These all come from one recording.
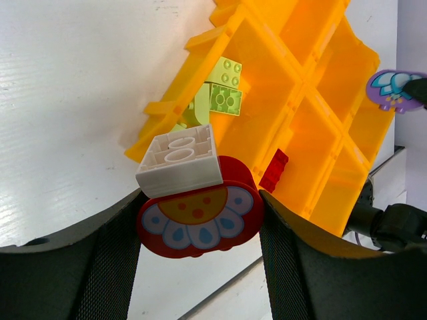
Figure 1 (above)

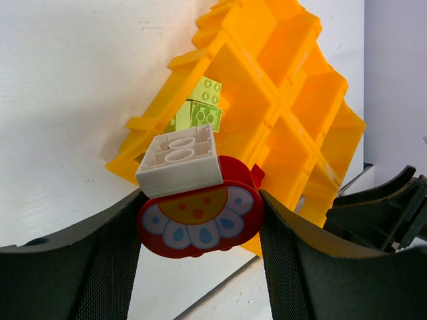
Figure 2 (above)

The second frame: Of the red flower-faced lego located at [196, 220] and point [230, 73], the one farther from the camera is point [230, 73].
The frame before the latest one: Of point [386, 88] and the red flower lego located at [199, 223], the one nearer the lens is the red flower lego located at [199, 223].
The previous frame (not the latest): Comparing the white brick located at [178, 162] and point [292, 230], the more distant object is the white brick located at [178, 162].
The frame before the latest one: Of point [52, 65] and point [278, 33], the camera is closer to point [52, 65].
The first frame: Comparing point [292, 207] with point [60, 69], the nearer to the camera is point [60, 69].
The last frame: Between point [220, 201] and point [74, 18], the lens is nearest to point [220, 201].
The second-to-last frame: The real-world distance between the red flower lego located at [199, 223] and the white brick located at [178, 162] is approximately 32 millimeters.
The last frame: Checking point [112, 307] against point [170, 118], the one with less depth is point [112, 307].
